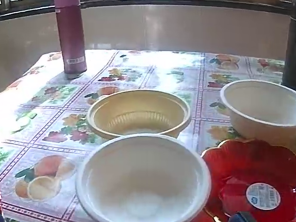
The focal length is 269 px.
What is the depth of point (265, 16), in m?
1.09
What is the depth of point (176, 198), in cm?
28.1
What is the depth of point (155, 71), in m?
0.63
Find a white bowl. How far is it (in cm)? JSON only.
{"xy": [143, 183], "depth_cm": 31.3}
